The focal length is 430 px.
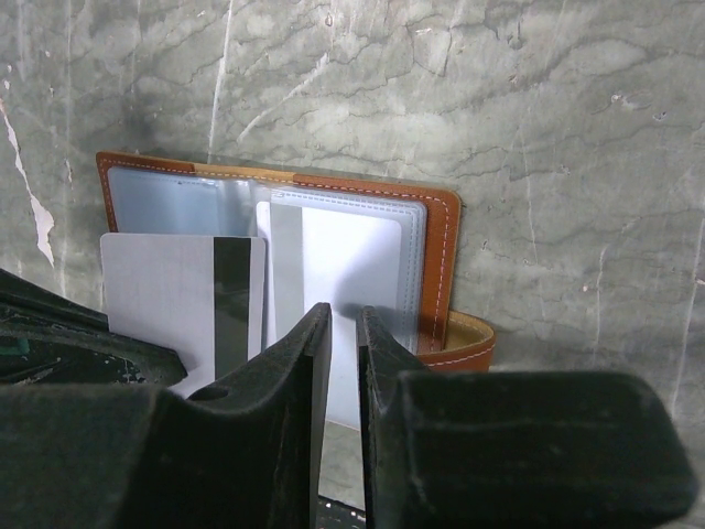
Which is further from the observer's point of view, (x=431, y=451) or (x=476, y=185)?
(x=476, y=185)

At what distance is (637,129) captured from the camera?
0.363ft

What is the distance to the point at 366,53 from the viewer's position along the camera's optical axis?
13.1 cm

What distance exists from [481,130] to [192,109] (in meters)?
0.11

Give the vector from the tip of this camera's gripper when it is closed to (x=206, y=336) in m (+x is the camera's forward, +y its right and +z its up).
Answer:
(0.014, -0.055, -0.012)

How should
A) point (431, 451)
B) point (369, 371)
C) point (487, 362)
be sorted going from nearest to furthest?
point (431, 451), point (369, 371), point (487, 362)

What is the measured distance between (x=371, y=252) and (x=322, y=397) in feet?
0.16

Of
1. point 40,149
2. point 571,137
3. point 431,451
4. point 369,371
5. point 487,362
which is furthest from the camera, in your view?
point 40,149

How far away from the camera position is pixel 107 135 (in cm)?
18.5

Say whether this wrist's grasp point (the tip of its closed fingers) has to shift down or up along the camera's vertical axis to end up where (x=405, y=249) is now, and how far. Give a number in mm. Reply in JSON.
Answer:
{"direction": "up", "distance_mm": 21}

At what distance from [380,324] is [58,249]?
0.20 m

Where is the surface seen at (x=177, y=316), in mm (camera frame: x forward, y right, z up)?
(157, -67, -20)

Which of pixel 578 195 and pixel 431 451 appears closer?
pixel 431 451

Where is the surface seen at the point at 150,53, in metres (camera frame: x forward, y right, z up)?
(0.162, -0.080, 0.079)

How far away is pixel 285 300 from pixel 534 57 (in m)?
0.11

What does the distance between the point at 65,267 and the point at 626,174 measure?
259mm

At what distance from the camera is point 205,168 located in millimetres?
163

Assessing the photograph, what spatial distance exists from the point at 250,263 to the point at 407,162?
0.07 m

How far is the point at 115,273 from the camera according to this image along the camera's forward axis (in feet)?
0.48

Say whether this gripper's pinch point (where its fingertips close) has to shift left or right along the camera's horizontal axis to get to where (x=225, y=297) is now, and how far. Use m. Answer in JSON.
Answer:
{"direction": "left", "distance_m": 0.047}

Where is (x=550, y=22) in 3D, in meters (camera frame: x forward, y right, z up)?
(0.110, 0.049, 0.061)

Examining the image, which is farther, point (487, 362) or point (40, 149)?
point (40, 149)

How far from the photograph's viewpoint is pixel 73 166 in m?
0.20

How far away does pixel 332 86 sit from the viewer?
0.455 feet

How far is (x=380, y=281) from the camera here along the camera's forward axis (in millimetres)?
148

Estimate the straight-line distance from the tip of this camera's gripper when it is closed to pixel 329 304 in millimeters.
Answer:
10

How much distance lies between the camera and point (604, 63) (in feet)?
0.36
